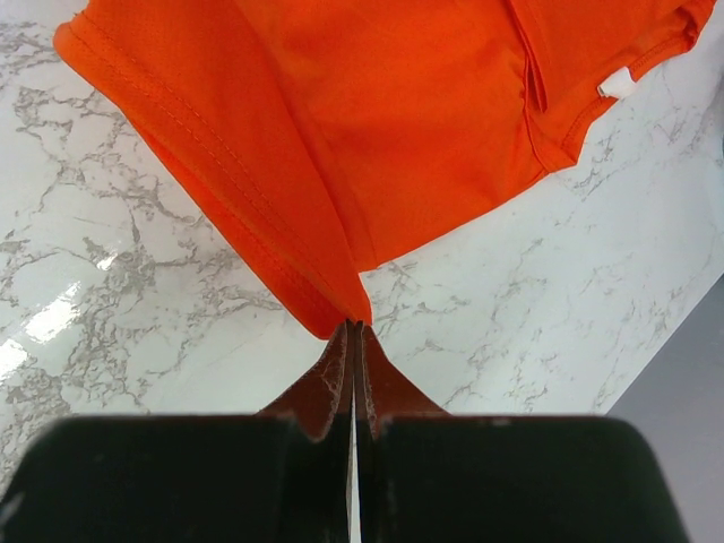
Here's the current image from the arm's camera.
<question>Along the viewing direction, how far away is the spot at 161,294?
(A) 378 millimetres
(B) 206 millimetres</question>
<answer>B</answer>
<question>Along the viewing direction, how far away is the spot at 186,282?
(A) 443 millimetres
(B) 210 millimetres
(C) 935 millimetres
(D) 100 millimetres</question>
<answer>B</answer>
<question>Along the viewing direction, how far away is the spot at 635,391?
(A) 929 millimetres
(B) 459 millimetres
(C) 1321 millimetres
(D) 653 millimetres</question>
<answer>B</answer>
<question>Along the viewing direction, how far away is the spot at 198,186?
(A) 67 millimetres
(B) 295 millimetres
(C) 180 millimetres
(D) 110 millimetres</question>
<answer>C</answer>
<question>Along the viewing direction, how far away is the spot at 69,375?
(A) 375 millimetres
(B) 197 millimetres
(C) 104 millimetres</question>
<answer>B</answer>
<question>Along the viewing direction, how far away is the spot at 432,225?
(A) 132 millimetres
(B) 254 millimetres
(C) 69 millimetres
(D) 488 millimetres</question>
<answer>B</answer>
